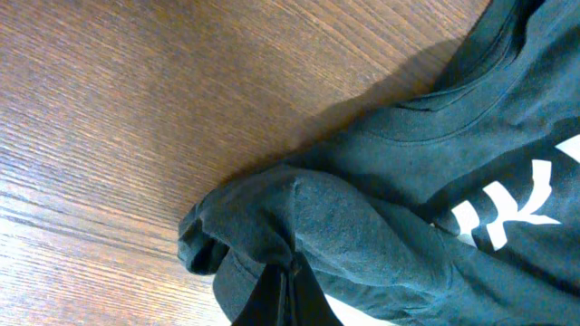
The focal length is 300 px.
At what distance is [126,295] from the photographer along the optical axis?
17.6 cm

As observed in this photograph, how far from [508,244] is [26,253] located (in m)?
0.333

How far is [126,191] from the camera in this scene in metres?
0.164

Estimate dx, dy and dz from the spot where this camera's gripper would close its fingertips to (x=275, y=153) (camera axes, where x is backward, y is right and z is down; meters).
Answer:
(-0.088, -0.009, -0.040)

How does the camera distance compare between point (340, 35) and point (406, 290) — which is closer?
point (340, 35)

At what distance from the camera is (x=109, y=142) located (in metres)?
0.157

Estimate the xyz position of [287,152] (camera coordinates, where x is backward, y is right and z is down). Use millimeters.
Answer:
(-185, -2, -7)

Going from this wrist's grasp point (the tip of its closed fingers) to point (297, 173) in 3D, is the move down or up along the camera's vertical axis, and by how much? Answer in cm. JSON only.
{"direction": "up", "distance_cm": 2.8}

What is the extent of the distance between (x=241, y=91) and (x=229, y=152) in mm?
36

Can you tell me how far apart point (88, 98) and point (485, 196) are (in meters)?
0.265

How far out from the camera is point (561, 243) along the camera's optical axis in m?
0.248

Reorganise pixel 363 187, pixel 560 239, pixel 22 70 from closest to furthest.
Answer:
pixel 22 70, pixel 363 187, pixel 560 239

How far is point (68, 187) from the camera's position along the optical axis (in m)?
0.156

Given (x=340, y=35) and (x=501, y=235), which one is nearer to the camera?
(x=340, y=35)

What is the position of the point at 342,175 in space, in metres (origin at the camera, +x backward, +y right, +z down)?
(-0.195, 0.034, 0.008)

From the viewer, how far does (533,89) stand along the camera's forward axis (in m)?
0.209

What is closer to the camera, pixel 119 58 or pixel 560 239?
pixel 119 58

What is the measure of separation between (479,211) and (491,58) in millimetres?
109

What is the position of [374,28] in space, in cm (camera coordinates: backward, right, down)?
(-18.4, 5.2, -8.5)

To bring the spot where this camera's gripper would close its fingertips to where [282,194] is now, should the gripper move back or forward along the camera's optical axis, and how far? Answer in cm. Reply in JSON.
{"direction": "forward", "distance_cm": 4.9}

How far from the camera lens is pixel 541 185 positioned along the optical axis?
0.724 ft

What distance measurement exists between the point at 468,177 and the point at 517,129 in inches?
1.95

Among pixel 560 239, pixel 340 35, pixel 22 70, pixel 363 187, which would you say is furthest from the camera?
pixel 560 239

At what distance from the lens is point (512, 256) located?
244mm

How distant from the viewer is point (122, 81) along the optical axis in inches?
6.01

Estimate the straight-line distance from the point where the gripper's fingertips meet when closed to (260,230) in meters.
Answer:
0.030

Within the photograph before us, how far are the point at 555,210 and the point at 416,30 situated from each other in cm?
18.3
